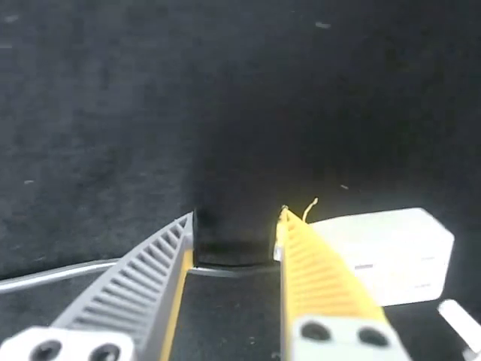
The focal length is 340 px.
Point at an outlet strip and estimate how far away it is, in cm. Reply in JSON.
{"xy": [383, 252], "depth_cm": 10.5}
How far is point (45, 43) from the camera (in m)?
0.098
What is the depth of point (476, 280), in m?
0.140
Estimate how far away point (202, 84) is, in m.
0.105
